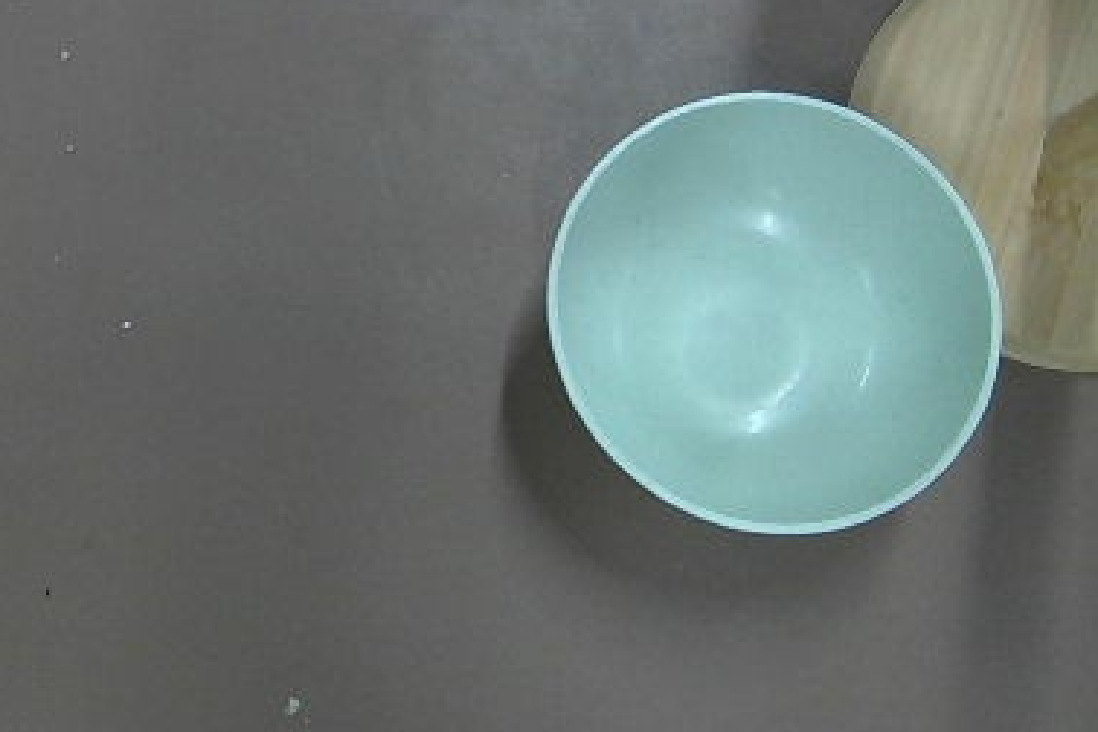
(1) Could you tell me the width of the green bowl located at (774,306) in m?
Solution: 0.133 metres
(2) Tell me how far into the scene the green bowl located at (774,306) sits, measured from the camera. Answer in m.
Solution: 0.442 metres
